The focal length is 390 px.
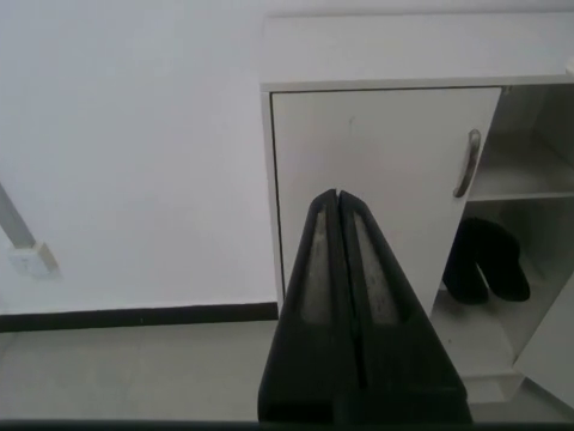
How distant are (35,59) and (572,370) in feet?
3.249

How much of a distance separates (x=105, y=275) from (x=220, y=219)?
12.26 inches

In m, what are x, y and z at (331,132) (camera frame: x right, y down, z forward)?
(0.044, -0.081, 0.385)

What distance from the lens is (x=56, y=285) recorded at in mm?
902

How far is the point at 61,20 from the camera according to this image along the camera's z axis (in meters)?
0.568

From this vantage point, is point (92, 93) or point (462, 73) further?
point (92, 93)

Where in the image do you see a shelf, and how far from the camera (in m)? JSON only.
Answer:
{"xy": [529, 180], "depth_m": 0.553}

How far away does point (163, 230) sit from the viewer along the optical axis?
80.7 centimetres

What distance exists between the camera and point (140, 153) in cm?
69.8

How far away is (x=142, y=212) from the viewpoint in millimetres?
777

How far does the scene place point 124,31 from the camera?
0.579m

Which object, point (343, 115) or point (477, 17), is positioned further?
point (477, 17)

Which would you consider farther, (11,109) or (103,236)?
(103,236)

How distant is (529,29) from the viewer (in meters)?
0.494

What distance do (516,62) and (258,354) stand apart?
78.0cm

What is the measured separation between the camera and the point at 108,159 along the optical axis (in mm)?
703

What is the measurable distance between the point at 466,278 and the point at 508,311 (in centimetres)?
20.5

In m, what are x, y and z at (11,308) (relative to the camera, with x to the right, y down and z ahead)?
(-0.646, 0.218, 0.945)
